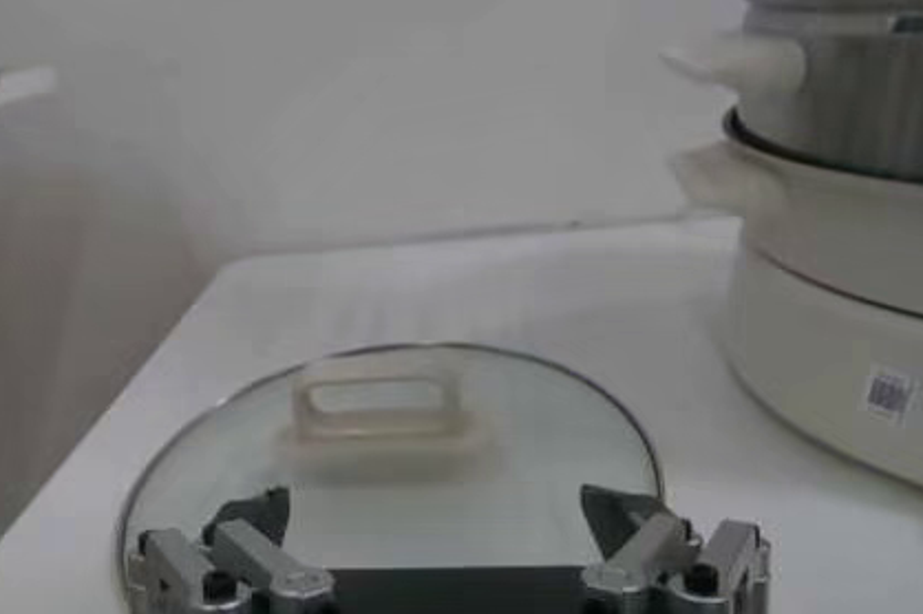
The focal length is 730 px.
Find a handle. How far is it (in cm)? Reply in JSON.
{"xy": [754, 65], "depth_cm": 32.2}
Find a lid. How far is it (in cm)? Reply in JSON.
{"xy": [433, 447], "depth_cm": 37.8}
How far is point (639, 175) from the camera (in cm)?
69.3
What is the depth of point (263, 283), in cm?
69.4
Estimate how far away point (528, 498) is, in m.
0.369
